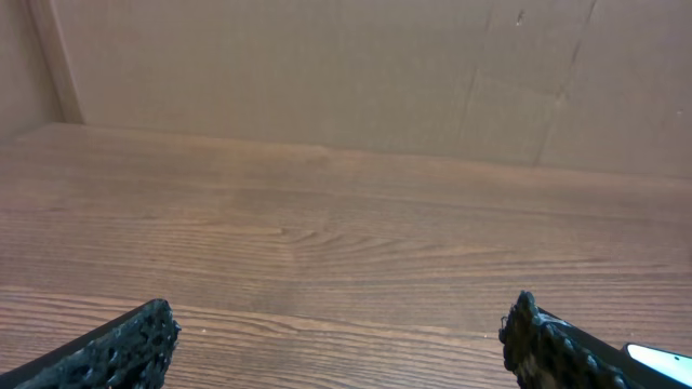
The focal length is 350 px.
For the arm to point straight at the phone at <671, 363>, its up/down shift in the gripper's own frame is 16.9cm down.
Depth-wise, along the approach, the phone at <671, 363> lies in front of the fingers by 11.9cm.
To reach the phone at <671, 363>, the hand has to go right.
